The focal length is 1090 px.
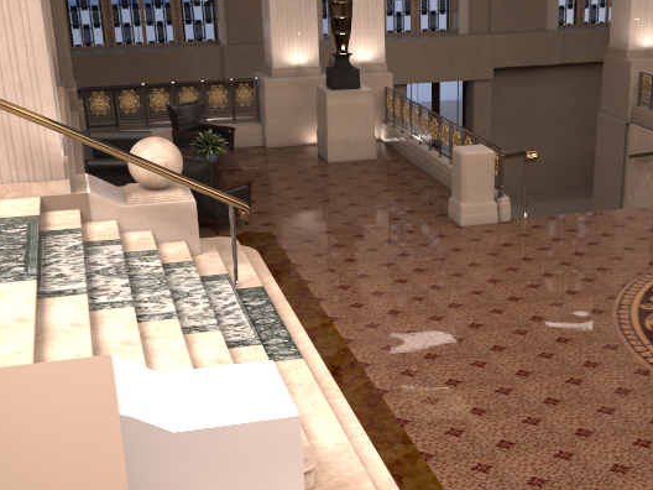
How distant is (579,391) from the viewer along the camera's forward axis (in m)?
7.83

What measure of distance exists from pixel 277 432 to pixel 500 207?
7.05 metres

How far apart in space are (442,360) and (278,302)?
79.2 inches

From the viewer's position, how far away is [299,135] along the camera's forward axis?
16716 mm

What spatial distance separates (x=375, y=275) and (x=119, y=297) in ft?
10.6

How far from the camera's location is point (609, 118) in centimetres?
1836

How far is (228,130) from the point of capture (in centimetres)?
1555

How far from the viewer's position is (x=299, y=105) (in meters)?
16.6

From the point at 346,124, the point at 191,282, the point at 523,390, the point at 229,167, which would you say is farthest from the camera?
the point at 346,124

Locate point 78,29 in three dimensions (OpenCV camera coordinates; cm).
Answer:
(-493, -425, 2307)

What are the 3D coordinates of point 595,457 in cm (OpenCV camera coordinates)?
(174, 136, 684)

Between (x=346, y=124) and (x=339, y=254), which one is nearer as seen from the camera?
(x=339, y=254)

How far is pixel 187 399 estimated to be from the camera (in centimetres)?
603

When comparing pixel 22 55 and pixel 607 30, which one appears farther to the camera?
pixel 607 30

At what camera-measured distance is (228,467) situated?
18.9 feet

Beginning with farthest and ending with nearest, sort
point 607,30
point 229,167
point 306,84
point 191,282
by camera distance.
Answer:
1. point 607,30
2. point 306,84
3. point 229,167
4. point 191,282

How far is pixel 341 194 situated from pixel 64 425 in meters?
8.60

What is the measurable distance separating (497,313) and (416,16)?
15971mm

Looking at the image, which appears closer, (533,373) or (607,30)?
(533,373)

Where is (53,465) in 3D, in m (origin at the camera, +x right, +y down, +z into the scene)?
(-1.25, 1.01, 4.99)

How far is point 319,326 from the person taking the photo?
9349 millimetres

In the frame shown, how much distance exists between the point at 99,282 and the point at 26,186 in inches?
76.4

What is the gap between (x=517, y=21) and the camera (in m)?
24.3
